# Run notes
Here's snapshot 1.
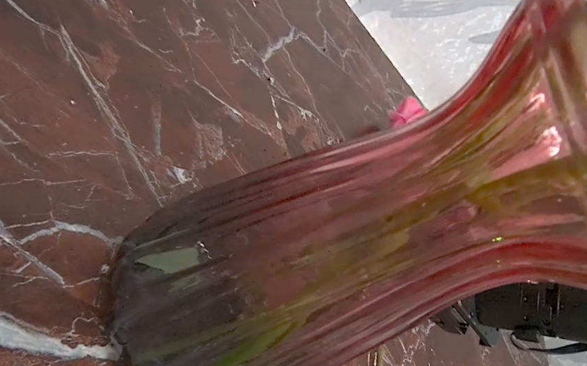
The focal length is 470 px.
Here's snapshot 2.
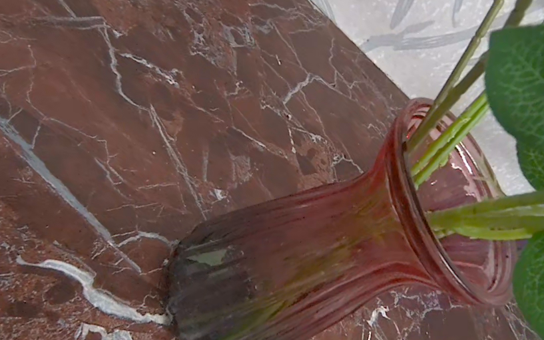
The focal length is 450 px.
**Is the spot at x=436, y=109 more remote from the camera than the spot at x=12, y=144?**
no

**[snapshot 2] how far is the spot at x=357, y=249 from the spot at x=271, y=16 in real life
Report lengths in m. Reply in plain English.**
0.403 metres or so.

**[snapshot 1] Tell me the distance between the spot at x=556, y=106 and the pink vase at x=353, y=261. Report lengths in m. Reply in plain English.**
About 0.074 metres apart.

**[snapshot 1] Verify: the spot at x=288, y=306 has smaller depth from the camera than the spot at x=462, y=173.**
no

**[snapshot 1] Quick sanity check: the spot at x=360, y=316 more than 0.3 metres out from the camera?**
no

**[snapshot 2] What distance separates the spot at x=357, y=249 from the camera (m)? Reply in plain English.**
Approximately 0.223 metres.

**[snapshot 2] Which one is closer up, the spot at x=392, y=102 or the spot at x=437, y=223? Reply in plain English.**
The spot at x=437, y=223 sits closer.

